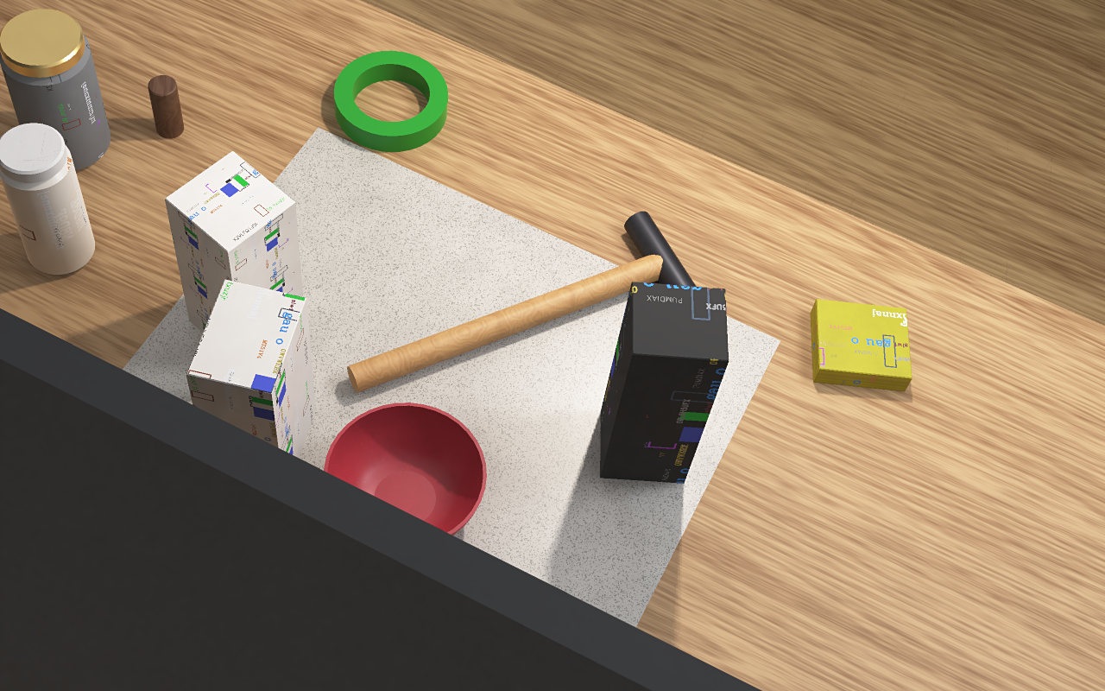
### How much further from the camera does the hammer at (531, 309) appear to be than the surface at (207, 498) in metres?
Something like 0.71 m.

### Report the depth value at the bowl at (413, 462). Give it in metres.
Roughly 1.26 m from the viewpoint.

### whether the box at (256, 364) is farther from the viewer than the surface at (996, 308)
Reply YES or NO.
NO.

### What's the distance from my viewpoint to the surface at (428, 509) in metres?
1.24 m.

### What's the z-distance of the surface at (440, 523) from the camera in metres?
Somewhere near 1.23 m.

### What distance separates the surface at (278, 243) from the camera in metres?
The camera is 1.20 m from the surface at (278, 243).

### What's the z-distance of the surface at (382, 434) from the camera in metres?
Maybe 1.25 m.

